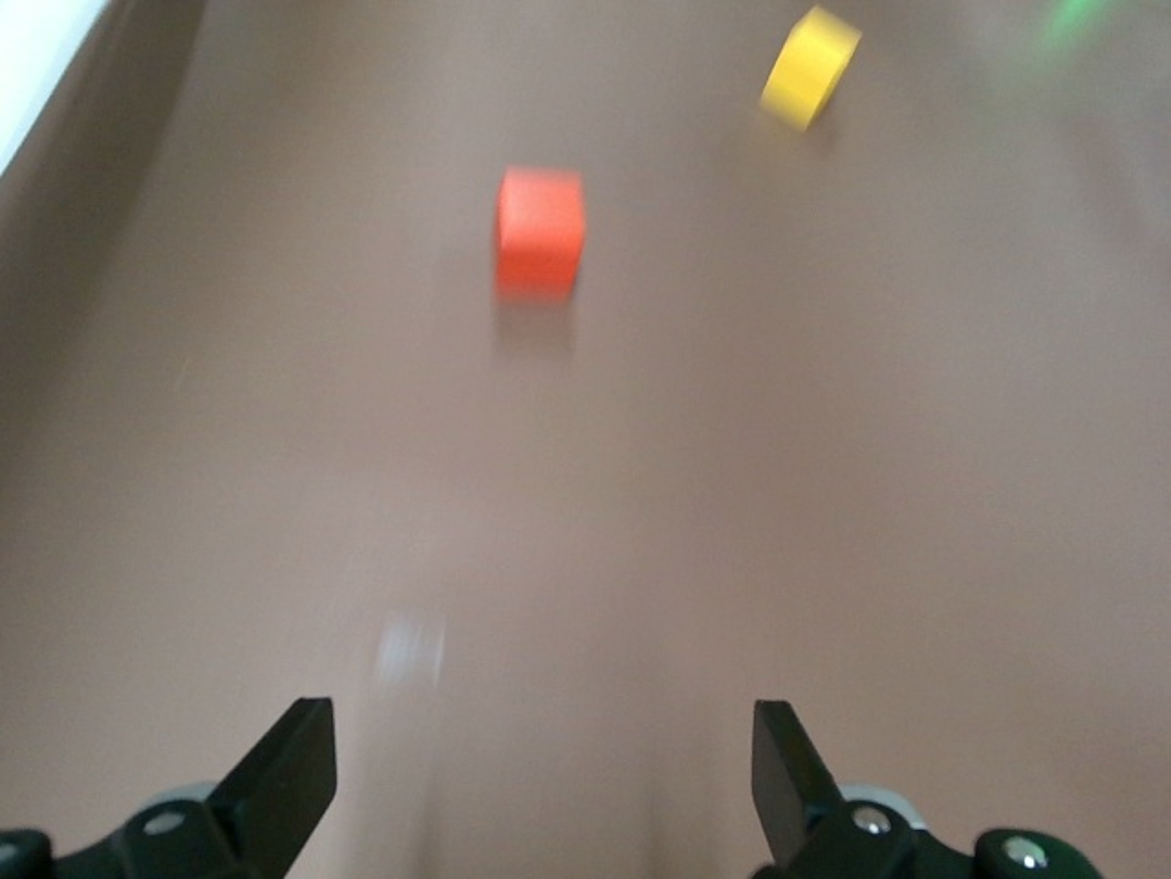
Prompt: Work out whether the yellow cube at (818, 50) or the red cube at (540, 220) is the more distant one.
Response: It would be the yellow cube.

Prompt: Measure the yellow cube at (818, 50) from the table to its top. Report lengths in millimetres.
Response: Its top is 52 mm up.

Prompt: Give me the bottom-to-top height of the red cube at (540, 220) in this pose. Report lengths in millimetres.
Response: Its top is 50 mm up.

